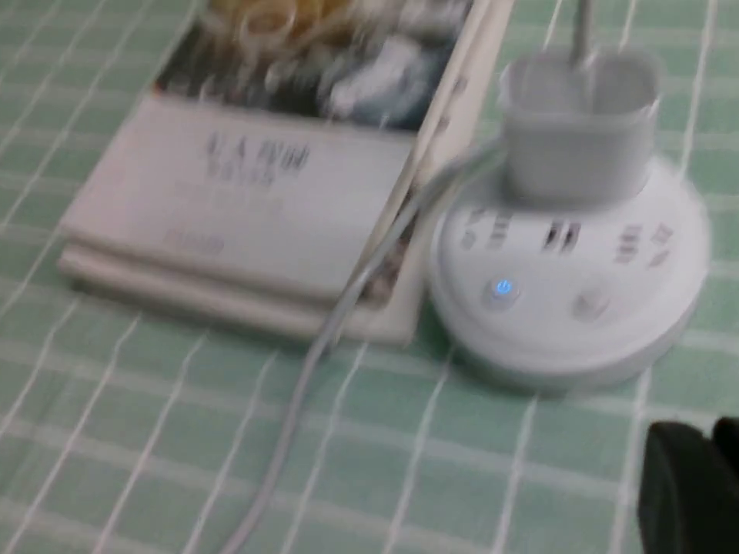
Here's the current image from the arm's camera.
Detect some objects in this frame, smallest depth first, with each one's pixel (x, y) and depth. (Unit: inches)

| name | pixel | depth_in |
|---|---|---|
| white cup | [584, 135] | 12.3 |
| round white device | [584, 278] | 13.1 |
| book | [278, 142] | 16.0 |

